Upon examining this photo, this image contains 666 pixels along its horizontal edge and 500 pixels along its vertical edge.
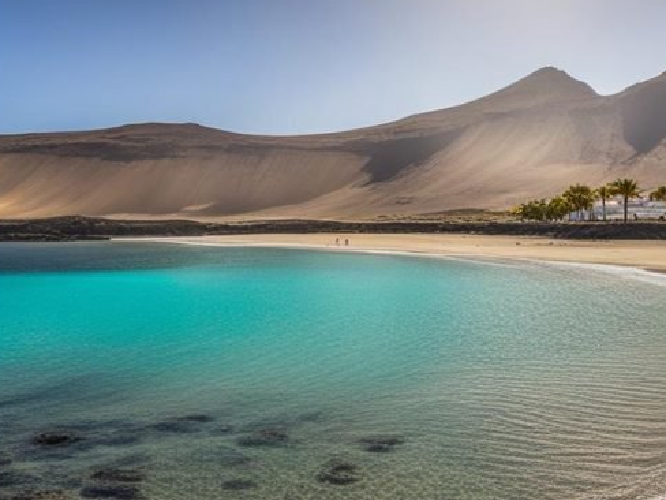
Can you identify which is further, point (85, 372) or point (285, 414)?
point (85, 372)

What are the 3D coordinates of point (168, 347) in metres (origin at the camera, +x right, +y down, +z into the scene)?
(-4.50, 2.76, 20.29)

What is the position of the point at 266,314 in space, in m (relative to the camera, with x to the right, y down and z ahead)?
(-2.33, 2.41, 26.22)

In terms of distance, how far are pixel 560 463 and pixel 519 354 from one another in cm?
808

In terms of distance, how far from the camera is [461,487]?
8568mm

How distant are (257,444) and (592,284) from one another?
2499 cm

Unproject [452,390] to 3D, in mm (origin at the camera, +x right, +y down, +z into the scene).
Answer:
(2393, 2790, 13725)

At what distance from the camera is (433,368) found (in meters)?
15.9

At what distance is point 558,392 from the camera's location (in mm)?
12736

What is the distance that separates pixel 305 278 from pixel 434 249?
23.8m

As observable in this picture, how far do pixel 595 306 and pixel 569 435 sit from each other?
15.4m

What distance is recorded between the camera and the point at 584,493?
7.92 meters

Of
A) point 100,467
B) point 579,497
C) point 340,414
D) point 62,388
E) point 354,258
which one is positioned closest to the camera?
point 579,497

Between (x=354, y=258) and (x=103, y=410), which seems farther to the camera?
(x=354, y=258)

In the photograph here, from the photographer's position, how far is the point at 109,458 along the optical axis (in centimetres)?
1069

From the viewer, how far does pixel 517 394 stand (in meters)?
13.0

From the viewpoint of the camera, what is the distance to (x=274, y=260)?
190ft

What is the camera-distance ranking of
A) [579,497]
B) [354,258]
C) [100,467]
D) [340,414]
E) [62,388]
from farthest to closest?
[354,258], [62,388], [340,414], [100,467], [579,497]

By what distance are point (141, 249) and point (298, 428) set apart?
7173cm

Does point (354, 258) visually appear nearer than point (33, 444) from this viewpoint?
No

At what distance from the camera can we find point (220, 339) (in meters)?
21.2

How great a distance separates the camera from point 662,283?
31.1 m

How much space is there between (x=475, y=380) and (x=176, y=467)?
6734mm
